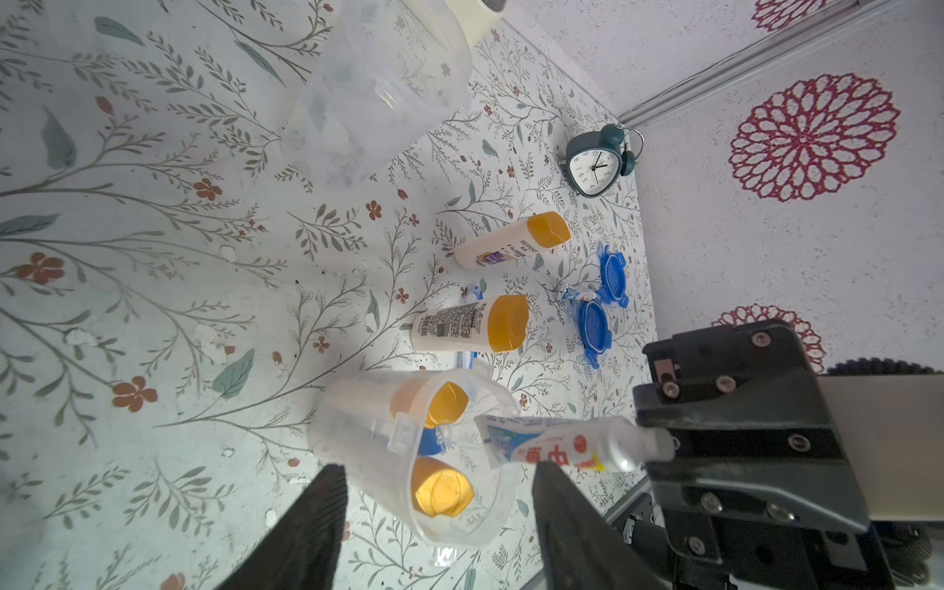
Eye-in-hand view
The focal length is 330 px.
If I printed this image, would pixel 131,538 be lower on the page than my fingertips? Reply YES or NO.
YES.
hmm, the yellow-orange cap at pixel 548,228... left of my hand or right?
Right.
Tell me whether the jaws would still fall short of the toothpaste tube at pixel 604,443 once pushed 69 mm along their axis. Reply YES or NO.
NO.
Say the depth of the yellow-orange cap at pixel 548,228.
283 mm.
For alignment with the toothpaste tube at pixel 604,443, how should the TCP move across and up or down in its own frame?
62 mm to the right, then 21 mm down.
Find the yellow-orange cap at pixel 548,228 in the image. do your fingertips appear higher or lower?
Lower.
